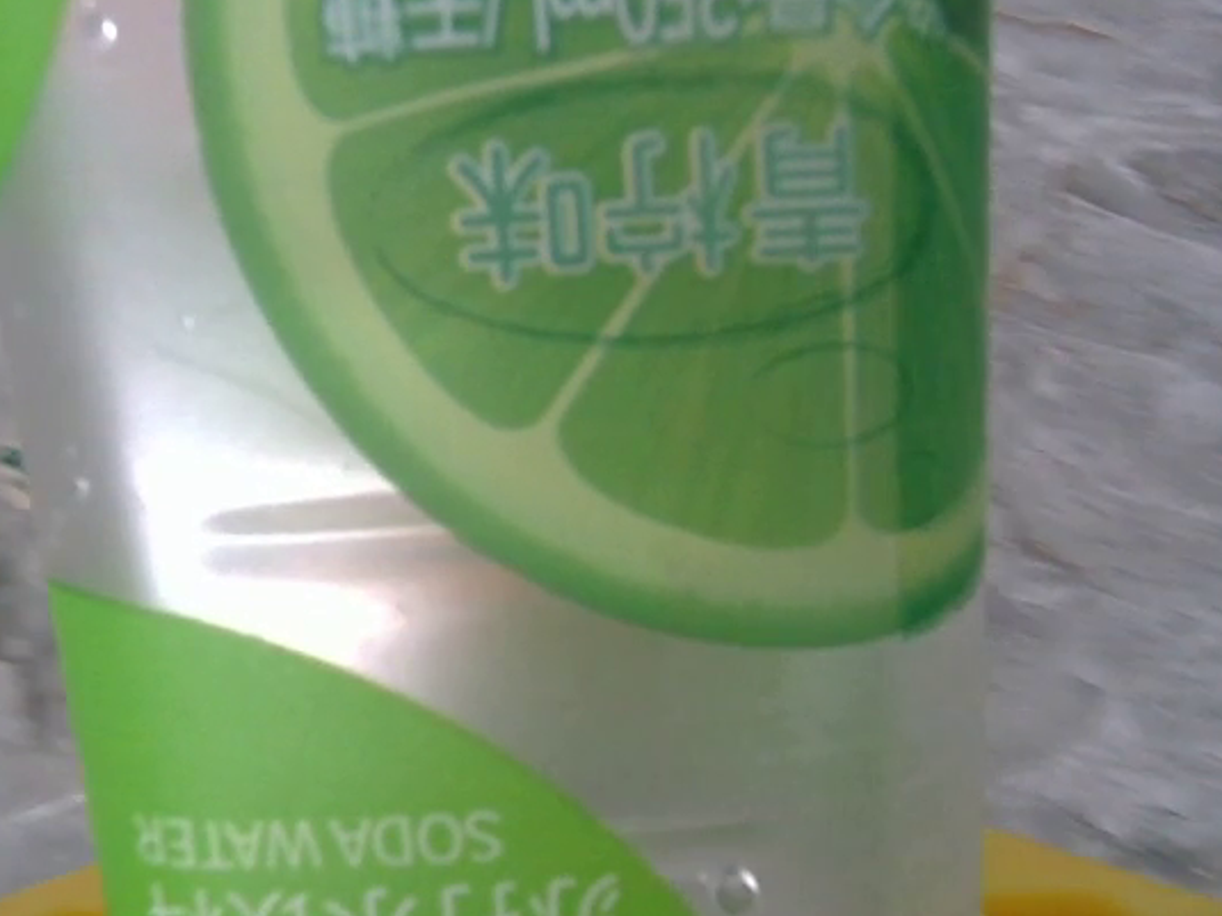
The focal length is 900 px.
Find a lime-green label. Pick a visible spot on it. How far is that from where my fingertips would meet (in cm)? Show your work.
Where the fingertips would meet: at (572, 848), depth ≈ 9.3 cm
Lime-green label: at (613, 240), depth ≈ 4.4 cm
Forward = object depth − fingertip depth = 4.4 − 9.3 = -4.9 cm
Right of the fingertips ≈ 0.1 cm
Down from the fingertips ≈ -4.9 cm
Total distance = √(forward² + right² + down²) = √((-4.9)² + 0.1² + (-4.9)²) = 6.9 cm
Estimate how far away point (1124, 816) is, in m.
0.172
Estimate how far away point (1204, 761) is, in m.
0.172
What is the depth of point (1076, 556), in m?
0.188
